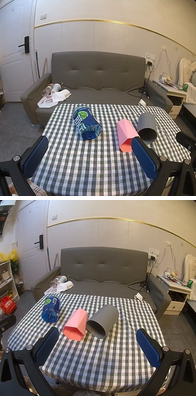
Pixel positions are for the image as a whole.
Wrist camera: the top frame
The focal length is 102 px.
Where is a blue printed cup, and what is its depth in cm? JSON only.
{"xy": [86, 124], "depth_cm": 28.1}
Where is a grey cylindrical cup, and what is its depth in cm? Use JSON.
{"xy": [147, 127], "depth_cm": 26.5}
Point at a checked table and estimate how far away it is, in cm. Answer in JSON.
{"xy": [93, 168], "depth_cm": 22.7}
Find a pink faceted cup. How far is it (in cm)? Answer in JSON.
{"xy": [125, 134], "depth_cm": 25.7}
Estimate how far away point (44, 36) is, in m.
0.98
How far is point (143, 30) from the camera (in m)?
0.89
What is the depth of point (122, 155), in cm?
25.9
